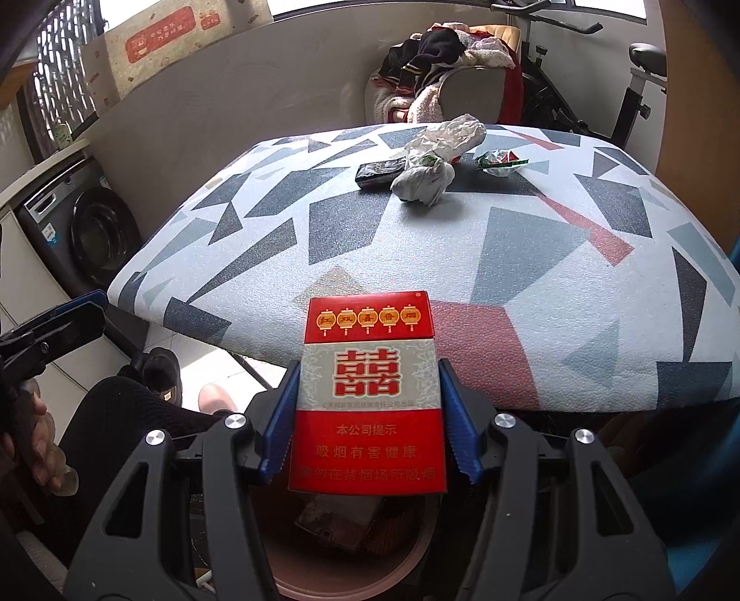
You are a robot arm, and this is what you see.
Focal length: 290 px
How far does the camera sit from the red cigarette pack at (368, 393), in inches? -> 4.0 inches
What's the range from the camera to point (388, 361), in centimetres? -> 10.9 centimetres
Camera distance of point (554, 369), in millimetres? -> 142 millimetres
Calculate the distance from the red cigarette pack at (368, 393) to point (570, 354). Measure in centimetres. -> 13.2 centimetres
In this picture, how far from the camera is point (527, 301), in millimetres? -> 178 millimetres
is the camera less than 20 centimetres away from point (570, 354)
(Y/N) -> Y
